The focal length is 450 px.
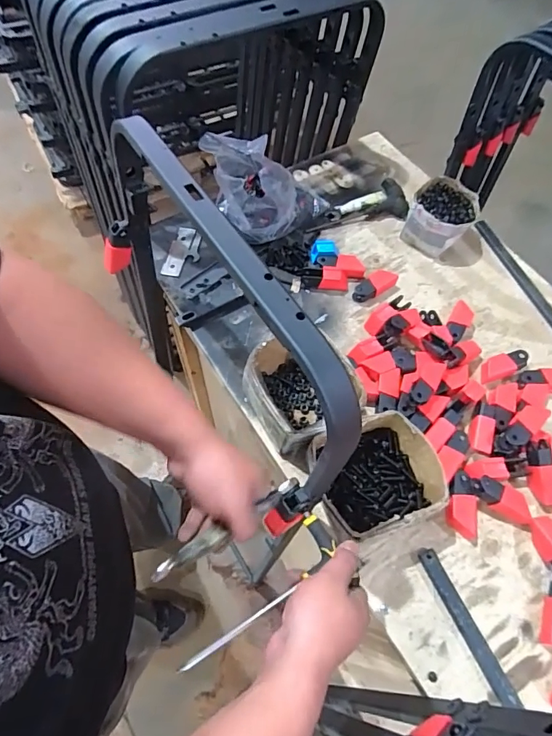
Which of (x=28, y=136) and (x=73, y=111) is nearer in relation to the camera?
(x=73, y=111)

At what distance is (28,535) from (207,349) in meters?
0.492

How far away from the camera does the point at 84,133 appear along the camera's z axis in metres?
0.848

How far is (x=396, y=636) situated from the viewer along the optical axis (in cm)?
56.0

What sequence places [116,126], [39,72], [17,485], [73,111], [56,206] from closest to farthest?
[17,485]
[116,126]
[73,111]
[39,72]
[56,206]

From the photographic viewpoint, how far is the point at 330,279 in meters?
0.796

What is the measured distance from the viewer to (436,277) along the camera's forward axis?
2.784 feet

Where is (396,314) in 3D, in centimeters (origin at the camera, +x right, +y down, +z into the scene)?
(20.0, -9.0, 74.9)

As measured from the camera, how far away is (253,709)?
0.324m

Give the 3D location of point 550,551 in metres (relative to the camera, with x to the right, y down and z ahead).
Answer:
(0.355, 0.237, 0.590)

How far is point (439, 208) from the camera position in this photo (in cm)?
84.9

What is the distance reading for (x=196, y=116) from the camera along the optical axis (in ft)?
6.350

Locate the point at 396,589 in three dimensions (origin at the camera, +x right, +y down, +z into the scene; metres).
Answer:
(0.155, 0.286, 0.585)

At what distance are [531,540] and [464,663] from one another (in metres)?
0.191

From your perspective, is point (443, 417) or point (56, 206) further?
point (56, 206)

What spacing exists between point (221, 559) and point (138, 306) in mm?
842

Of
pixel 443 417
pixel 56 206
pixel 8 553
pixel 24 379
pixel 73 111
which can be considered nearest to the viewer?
pixel 8 553

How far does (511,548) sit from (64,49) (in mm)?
1045

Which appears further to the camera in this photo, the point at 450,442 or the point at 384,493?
the point at 450,442

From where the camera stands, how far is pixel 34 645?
25.9 cm

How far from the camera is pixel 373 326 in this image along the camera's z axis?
29.83 inches

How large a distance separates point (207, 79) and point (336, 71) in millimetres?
1005

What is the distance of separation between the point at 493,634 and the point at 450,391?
327 mm
